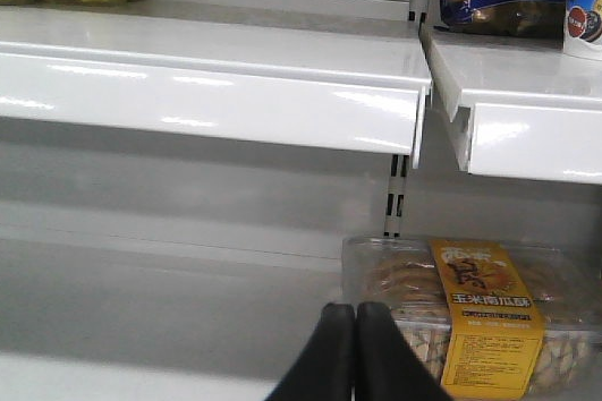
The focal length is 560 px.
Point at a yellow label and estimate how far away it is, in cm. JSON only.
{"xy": [497, 334], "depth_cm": 44.2}
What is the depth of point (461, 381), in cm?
47.2
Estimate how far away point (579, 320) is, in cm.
46.2
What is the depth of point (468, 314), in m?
0.448
